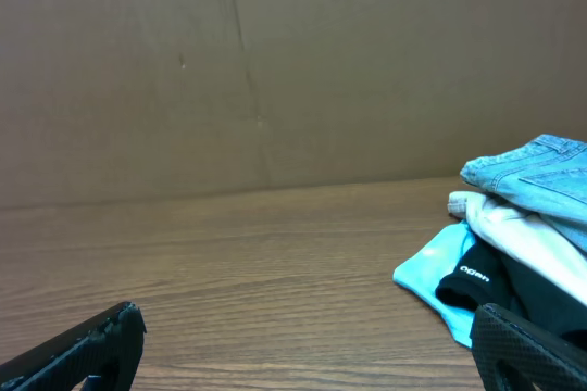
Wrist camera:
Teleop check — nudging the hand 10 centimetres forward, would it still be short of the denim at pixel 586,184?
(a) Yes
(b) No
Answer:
(a) Yes
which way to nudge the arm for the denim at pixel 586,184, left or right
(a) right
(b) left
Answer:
(a) right
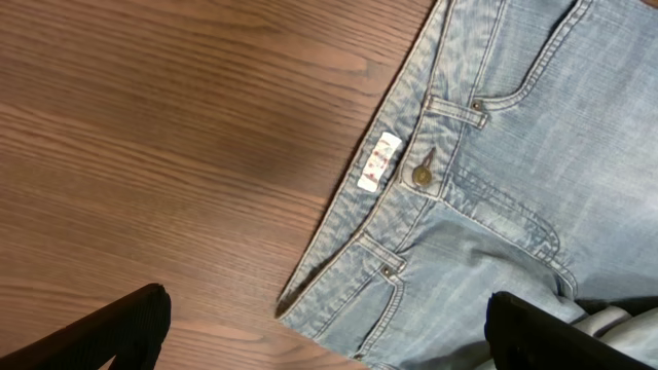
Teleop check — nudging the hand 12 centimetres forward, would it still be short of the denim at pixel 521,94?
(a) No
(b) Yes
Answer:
(b) Yes
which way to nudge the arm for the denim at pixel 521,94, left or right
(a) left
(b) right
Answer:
(b) right
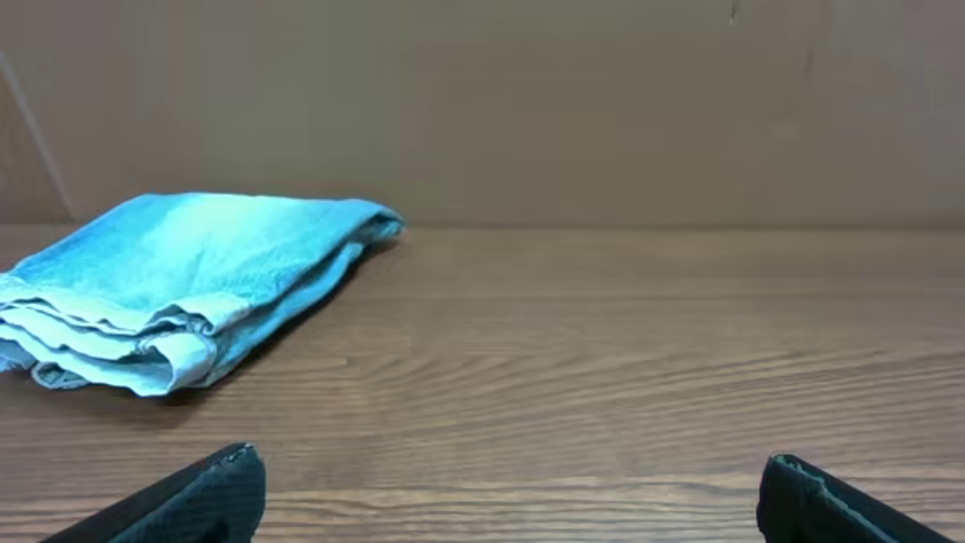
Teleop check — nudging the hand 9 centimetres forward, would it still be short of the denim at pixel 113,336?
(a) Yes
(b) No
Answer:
(a) Yes
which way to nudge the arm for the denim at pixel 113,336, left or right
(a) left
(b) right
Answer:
(a) left
